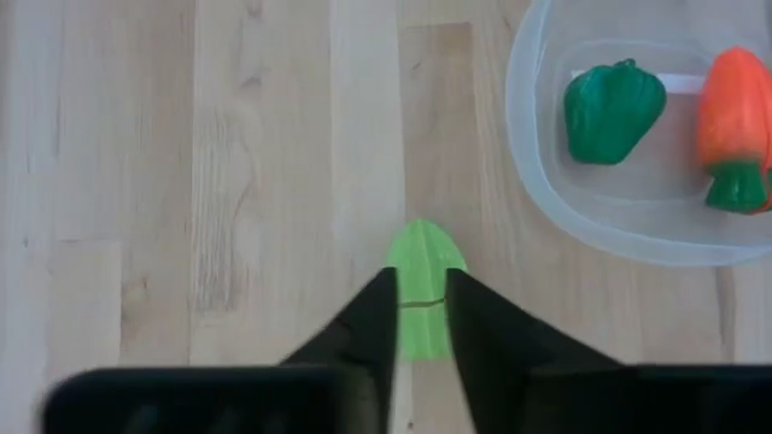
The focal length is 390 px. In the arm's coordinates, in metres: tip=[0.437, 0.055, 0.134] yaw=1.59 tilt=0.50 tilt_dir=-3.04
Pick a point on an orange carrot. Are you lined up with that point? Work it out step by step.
Orange carrot: at (736, 115)
Going straight down, the gripper lands at: (417, 283)
Error right in the image ≈ 0.174 m
Error up in the image ≈ 0.089 m
Image right, in the arm's axes = (cos(yaw), sin(yaw)) = (cos(1.59), sin(1.59)) = (-0.019, 1.000)
Image up, in the arm's axes = (-sin(yaw), cos(yaw)) = (-1.000, -0.019)
Move = error right × image right + error up × image up = 0.174 × (-0.019, 1.000) + 0.089 × (-1.000, -0.019) = (-0.092, 0.172) m
Target = tip + move = (0.437, 0.055) + (-0.092, 0.172) = (0.345, 0.227) m
Distance to move = √((-0.092)² + 0.172²) = 0.195 m
Lined up (within 0.02 m)? 0.195 ≥ 0.02, so no
